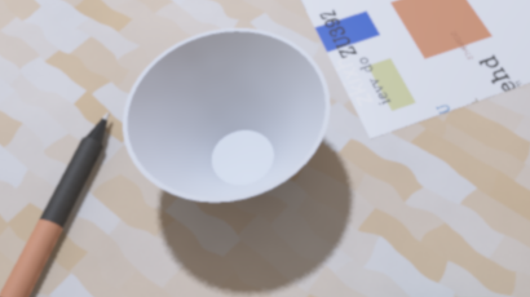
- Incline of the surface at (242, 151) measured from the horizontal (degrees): 0
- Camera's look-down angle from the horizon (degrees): 59
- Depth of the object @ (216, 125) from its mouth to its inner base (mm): 41
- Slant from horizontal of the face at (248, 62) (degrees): 59
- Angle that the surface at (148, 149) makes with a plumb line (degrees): 30
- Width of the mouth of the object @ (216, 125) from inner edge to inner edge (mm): 81
